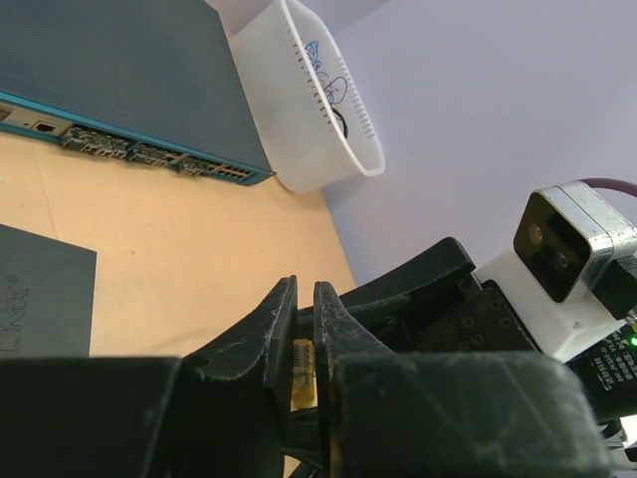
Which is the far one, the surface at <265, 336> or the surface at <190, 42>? The surface at <190, 42> is further.
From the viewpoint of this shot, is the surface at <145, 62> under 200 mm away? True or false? False.
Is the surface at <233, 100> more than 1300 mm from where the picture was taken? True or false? False.
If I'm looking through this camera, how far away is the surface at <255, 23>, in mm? 614 mm or so.
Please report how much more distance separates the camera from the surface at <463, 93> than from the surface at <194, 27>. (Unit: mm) My estimate is 233 mm.
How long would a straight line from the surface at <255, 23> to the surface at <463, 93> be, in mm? I'd say 413 mm.
